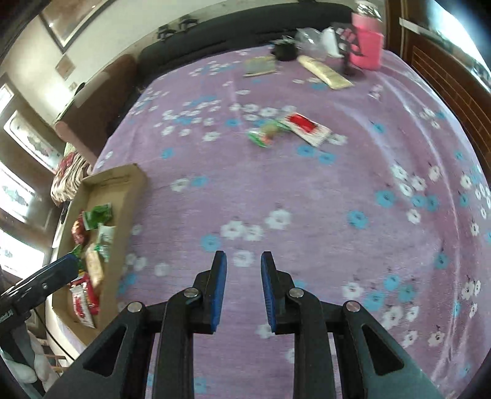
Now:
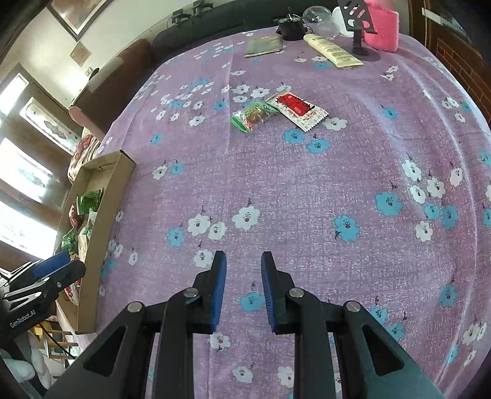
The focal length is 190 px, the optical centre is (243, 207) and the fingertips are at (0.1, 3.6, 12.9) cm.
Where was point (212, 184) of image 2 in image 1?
[241, 193]
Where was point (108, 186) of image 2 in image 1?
[124, 199]
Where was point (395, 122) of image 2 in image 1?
[383, 135]
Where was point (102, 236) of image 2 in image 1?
[121, 250]
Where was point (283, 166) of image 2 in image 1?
[302, 176]
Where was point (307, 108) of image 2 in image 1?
[312, 126]
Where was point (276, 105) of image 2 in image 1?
[287, 124]
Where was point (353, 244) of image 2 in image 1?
[364, 231]
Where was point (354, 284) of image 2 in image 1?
[371, 260]
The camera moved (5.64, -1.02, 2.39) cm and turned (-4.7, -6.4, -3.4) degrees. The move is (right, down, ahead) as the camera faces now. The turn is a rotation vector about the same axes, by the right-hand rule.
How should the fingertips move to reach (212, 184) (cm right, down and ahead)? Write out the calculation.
In image 1: (241, 193)
Lens distortion: small
Corrected for the turn = (241, 193) rotated by (4.7, 6.4, 3.4) degrees = (264, 178)
Disparity in x = 264 - 212 = 52 px
Pixels from centre = 264 - 243 = 21 px
Depth = (focal length * move right - pixels from centre * move ahead) / disparity = (190 * 5.64 - 21 * 2.39) / 52 = (1071.6 - 50.19) / 52 = 1021.41 / 52 = 19.6 cm
Right of the camera = (x - centre x) * depth / focal length = (212 - 243) * 19.6 / 190 = -3.2 cm
Down from the camera = (y - centre y) * depth / focal length = (184 - 207) * 19.6 / 190 = -2.4 cm
From the fingertips = (right, down, depth) - fingertips = (-3.2, -2.4, 19.6) - (0.1, 3.6, 12.9) = (-3.3, -6.0, 6.7) cm
Between the fingers? no
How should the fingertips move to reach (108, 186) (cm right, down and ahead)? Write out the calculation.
In image 1: (124, 199)
Lens distortion: too large to triangulate
Depth by eye: about 22.4 cm
Right of the camera: about -19.7 cm
Down from the camera: about -3.2 cm
From the fingertips = (right, down, depth) - fingertips = (-19.7, -3.2, 22.4) - (0.1, 3.6, 12.9) = (-19.8, -6.8, 9.5) cm
Between the fingers? no
